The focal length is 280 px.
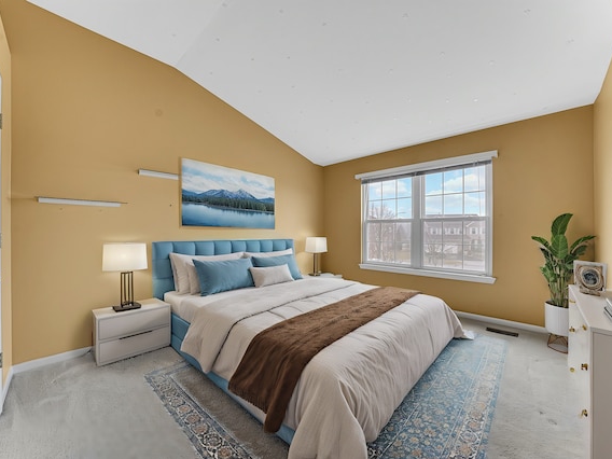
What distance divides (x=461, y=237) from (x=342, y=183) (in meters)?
2.19

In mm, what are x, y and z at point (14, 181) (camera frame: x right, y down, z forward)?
(-2427, -400, 2317)

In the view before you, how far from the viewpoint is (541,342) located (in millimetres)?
2911

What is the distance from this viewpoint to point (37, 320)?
7.99 feet

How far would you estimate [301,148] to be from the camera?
473cm

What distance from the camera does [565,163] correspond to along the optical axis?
10.0 feet

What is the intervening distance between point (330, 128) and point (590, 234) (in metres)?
3.25

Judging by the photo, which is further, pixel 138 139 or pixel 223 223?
pixel 223 223

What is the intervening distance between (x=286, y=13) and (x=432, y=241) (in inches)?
131

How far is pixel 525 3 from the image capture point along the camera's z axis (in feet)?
6.48

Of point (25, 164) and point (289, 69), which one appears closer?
point (25, 164)

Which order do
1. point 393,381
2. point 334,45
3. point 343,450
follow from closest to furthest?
point 343,450 → point 393,381 → point 334,45

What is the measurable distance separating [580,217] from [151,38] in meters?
4.87

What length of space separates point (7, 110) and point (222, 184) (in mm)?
1988

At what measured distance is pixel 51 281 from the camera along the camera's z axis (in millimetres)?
2495

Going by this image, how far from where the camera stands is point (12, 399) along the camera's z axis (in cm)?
198

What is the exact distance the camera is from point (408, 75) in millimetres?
2801

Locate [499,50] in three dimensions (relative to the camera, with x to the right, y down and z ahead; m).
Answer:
(1.65, -1.53, 2.36)

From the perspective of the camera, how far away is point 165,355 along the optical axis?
2654mm

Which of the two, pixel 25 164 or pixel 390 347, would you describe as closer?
pixel 390 347

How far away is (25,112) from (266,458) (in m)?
3.23

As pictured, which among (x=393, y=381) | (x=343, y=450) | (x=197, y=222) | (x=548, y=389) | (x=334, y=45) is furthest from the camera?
(x=197, y=222)

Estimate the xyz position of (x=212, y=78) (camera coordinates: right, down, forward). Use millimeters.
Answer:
(-1119, -1820, 3336)
